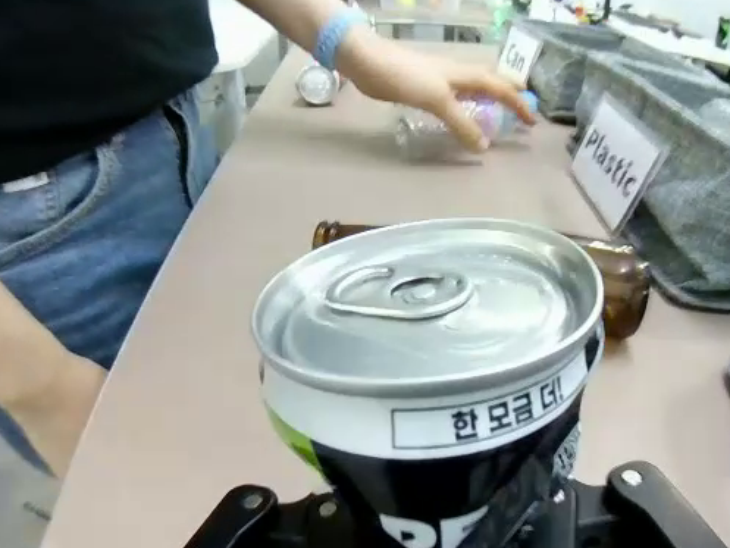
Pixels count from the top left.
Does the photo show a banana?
no
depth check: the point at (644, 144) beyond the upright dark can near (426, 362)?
yes
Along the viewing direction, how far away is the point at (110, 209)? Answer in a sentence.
Measured from the camera, the point at (110, 209) is 36.9 centimeters away.
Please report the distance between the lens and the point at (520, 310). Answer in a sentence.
The point at (520, 310) is at a depth of 10.4 centimeters.
